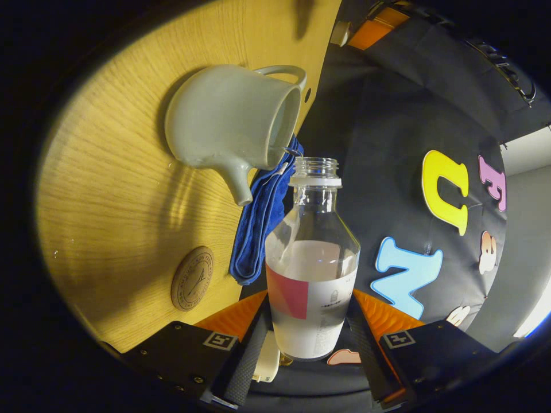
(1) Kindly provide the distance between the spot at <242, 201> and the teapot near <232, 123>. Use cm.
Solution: Approx. 3.8 centimetres
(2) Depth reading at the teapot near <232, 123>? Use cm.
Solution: Approx. 6.7 centimetres
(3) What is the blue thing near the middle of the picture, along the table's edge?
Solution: A folded blue cloth
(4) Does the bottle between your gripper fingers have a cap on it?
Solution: No, the bottle is open with no cap on it.
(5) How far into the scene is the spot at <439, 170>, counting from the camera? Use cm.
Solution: Approx. 48.0 centimetres
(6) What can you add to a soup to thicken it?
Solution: Cornstarch or flour
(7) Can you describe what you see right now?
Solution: My gripper is around a clear bottle with a pink and white label, beside a wooden table with a pale grey teapot, a blue cloth and a round brown disc, and there are colourful letters on a dark surface to the right.
